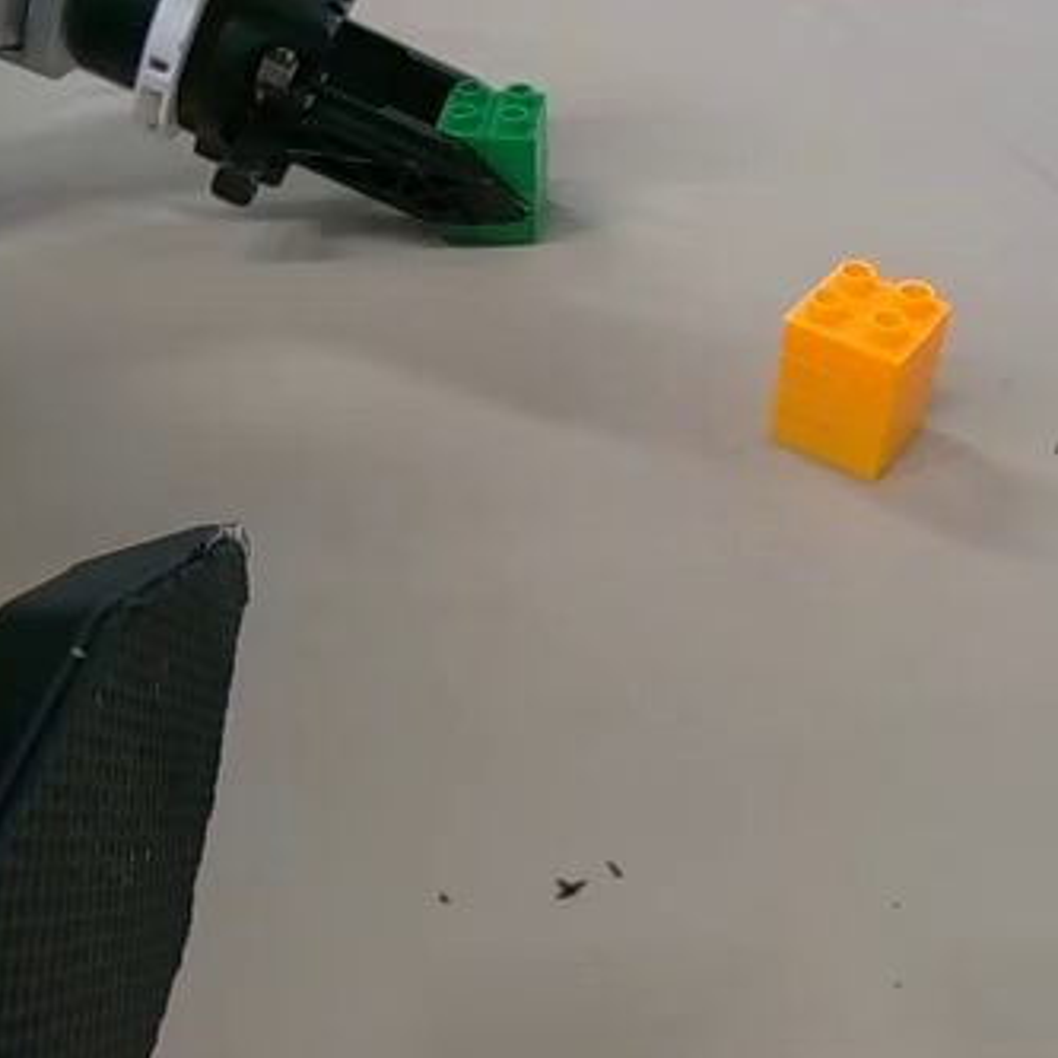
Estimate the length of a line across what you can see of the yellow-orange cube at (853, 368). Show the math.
True size ≈ 4.9 cm
Endpoints: (820, 461), (888, 276)
Apparent size = √((888 − 820)² + (461 − 276)²) = 197 px
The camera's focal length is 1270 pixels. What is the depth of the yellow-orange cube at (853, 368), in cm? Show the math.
Distance = focal length × true size ÷ apparent size = 1270 × 4.9 ÷ 197 = 31.6 cm
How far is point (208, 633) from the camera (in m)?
0.09
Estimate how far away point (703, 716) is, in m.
0.26
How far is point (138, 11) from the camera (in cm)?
36.1
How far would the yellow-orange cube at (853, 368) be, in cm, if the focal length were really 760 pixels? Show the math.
Distance = focal length × true size ÷ apparent size = 760 × 4.9 ÷ 197 = 18.9 cm
